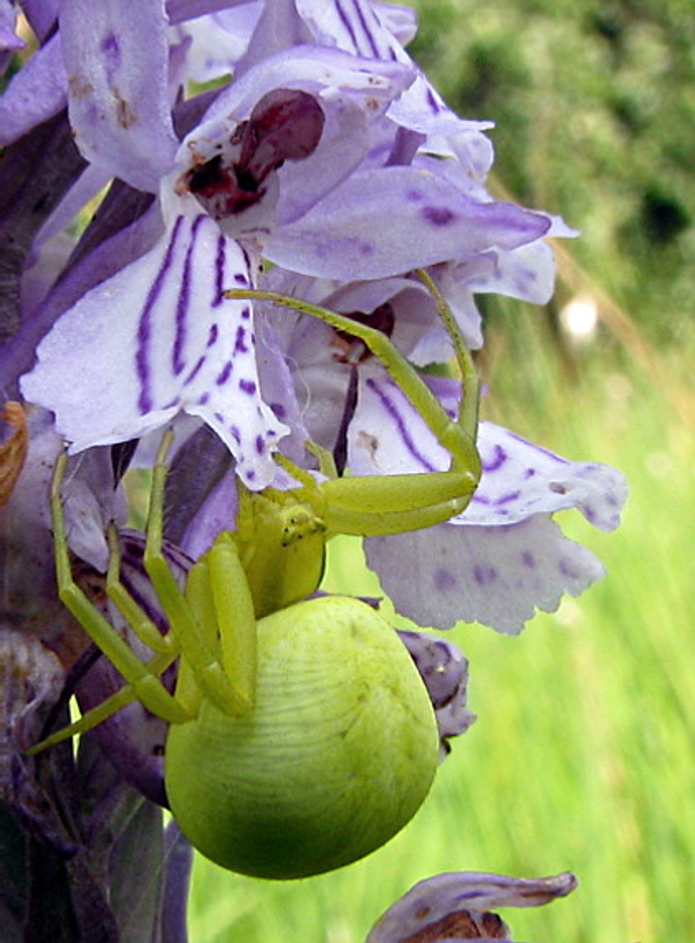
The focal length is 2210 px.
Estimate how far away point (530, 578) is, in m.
0.080
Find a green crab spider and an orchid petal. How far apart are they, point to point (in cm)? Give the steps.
Green crab spider: pixel (283, 655), depth ≈ 6.7 cm
Orchid petal: pixel (393, 220), depth ≈ 6.9 cm
Difference across the image ≈ 1.4 cm
Depth difference = 6.9 - 6.7 = 0.2 cm
Total distance = sqrt(difference across the image^2 + depth difference^2) = sqrt(1.4^2 + 0.2^2) = 1.4 cm
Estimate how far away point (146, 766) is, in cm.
6.9
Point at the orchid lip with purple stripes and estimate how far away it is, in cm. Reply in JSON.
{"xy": [161, 351], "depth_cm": 6.5}
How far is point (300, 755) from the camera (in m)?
0.064
